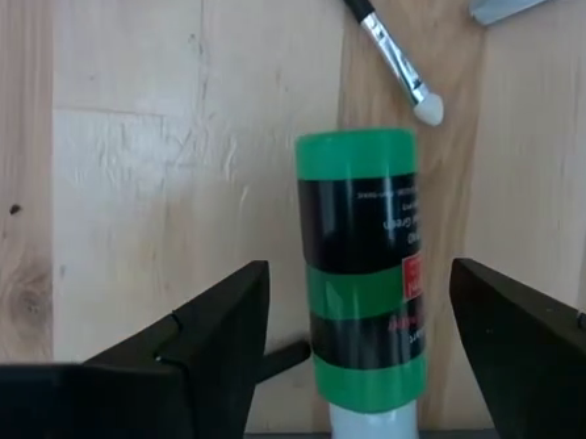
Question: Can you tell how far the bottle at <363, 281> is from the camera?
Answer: ~109 mm

